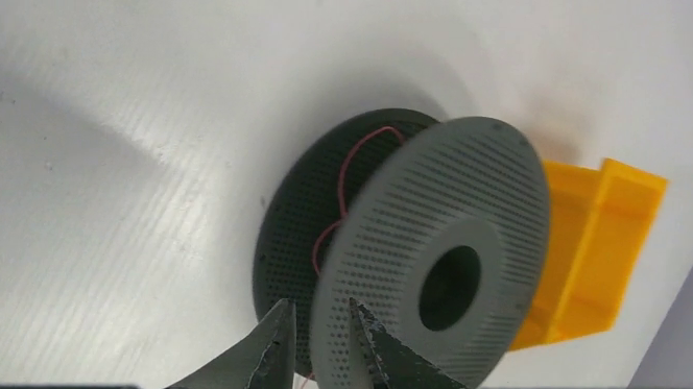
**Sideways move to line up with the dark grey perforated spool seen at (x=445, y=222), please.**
right by 6.3cm

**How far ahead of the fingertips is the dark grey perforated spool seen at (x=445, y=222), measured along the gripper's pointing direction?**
roughly 8.9cm

